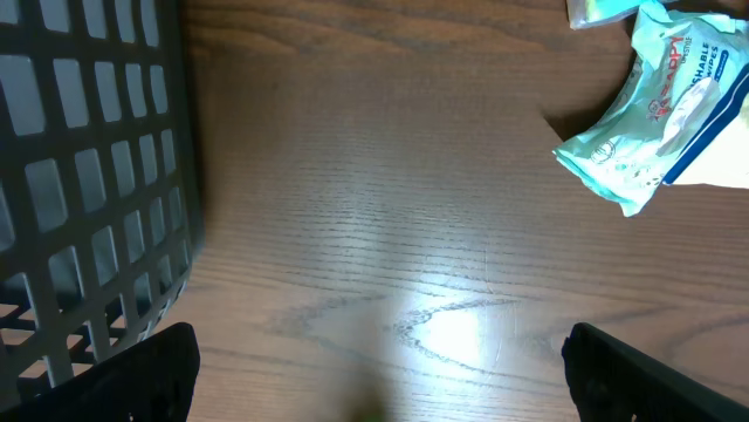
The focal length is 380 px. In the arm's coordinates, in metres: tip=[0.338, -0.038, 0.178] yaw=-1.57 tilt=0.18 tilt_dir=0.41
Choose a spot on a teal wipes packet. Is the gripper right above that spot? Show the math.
Teal wipes packet: pixel (691, 46)
Where the gripper would land: (395, 182)
Gap right in the picture ≈ 0.154 m
Gap up in the picture ≈ 0.087 m
Picture right, in the arm's axes = (cos(yaw), sin(yaw)) = (cos(-1.57), sin(-1.57)) = (0.001, -1.000)
Picture up, in the arm's axes = (-sin(yaw), cos(yaw)) = (1.000, 0.001)
Move = gap right * picture right + gap up * picture up = 0.154 * (0.001, -1.000) + 0.087 * (1.000, 0.001) = (0.087, -0.154) m
Goal = tip + move = (0.338, -0.038) + (0.087, -0.154) = (0.425, -0.192) m
Length of the move = sqrt(0.087^2 + (-0.154)^2) = 0.177 m
Lined up (within 0.02 m)? 0.177 >= 0.02, so no
